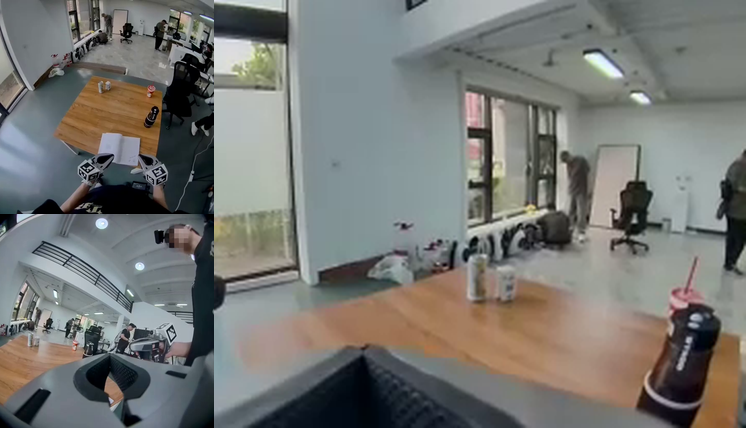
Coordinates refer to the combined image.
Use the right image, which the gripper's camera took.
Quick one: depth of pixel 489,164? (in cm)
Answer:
about 526.0cm
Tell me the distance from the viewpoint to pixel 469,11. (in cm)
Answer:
about 256.0cm
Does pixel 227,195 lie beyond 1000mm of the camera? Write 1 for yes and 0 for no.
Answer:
1
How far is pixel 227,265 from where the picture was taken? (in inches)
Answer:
about 90.4in
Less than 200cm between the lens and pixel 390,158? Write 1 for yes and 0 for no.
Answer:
0
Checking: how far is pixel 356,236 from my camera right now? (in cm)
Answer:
about 309.8cm
